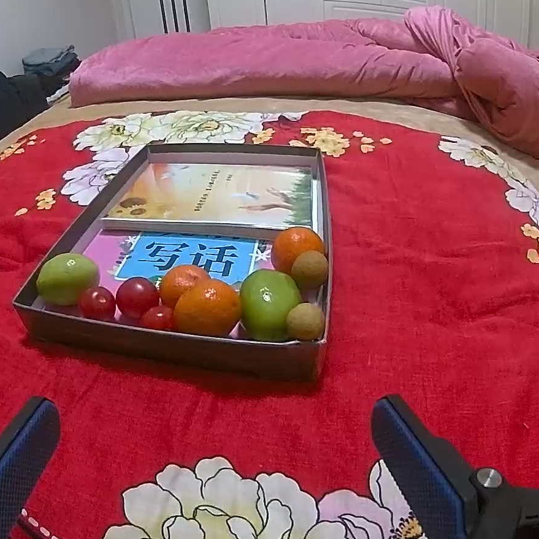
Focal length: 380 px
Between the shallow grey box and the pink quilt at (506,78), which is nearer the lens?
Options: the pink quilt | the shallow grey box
the shallow grey box
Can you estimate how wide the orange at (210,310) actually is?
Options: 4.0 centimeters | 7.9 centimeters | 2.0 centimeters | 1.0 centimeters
4.0 centimeters
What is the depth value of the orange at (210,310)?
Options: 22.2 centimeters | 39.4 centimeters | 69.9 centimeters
22.2 centimeters
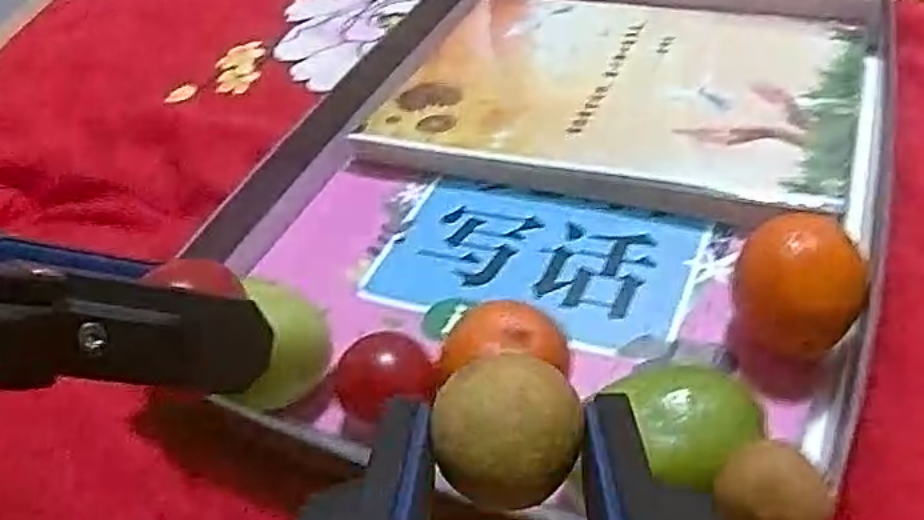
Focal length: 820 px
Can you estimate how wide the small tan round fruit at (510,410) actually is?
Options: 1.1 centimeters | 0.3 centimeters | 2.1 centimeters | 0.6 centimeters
2.1 centimeters
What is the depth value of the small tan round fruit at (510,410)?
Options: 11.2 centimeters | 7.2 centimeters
11.2 centimeters
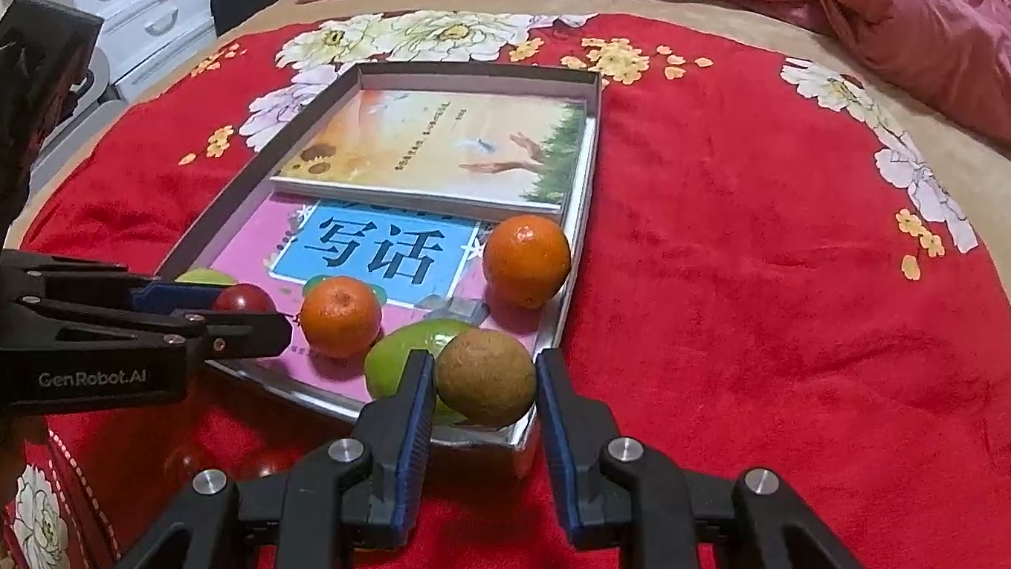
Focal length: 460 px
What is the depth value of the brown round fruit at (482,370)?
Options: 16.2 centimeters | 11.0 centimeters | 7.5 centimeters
11.0 centimeters
